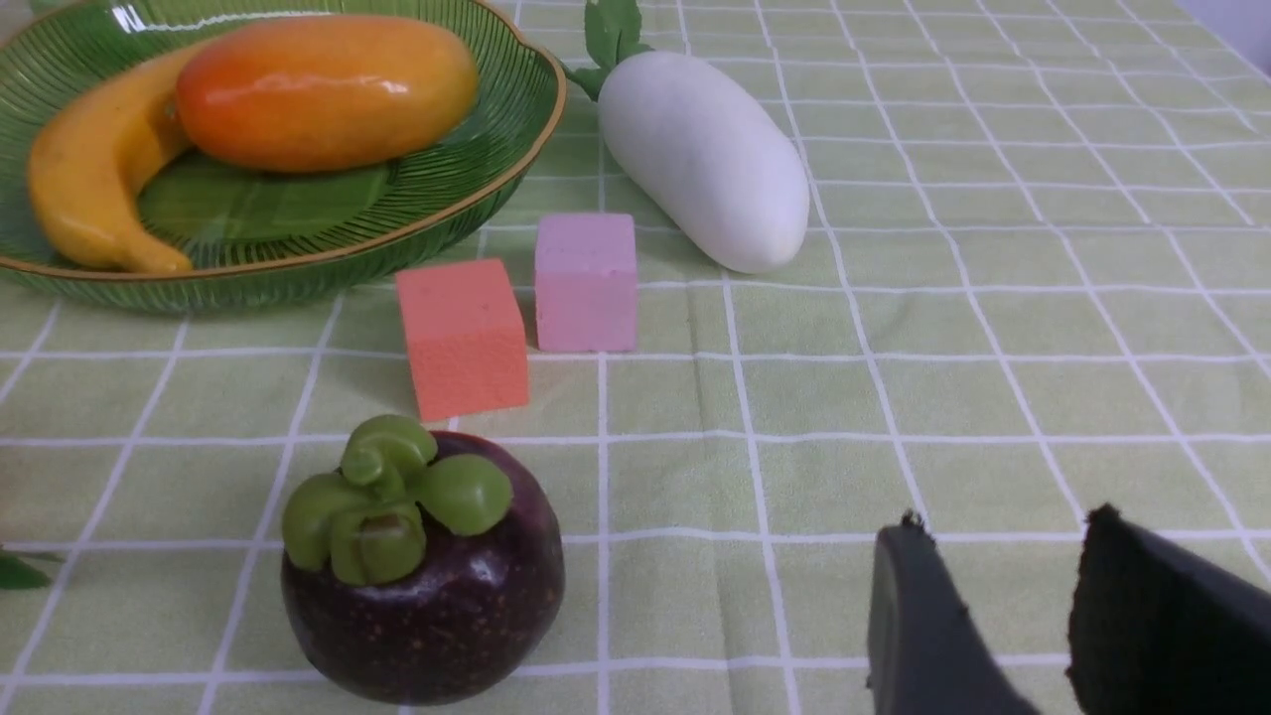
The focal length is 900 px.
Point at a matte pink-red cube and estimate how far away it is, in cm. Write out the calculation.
Position in the image: (584, 249)
Edges: (584, 214), (587, 351)
Size in pixels = √((587 - 584)² + (351 - 214)²) = 137 px
True size ≈ 4.7 cm
Distance from the camera = focal length × true size / size in pixels = 900 × 4.7 / 137 = 30.9 cm
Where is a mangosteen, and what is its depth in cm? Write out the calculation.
Position in the image: (421, 529)
Edges: (325, 474), (519, 664)
Size in pixels = √((519 - 325)² + (664 - 474)²) = 272 px
True size ≈ 6.2 cm
Distance from the camera = focal length × true size / size in pixels = 900 × 6.2 / 272 = 20.5 cm
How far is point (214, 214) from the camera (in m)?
0.361
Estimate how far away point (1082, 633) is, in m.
0.112
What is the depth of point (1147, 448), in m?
0.295
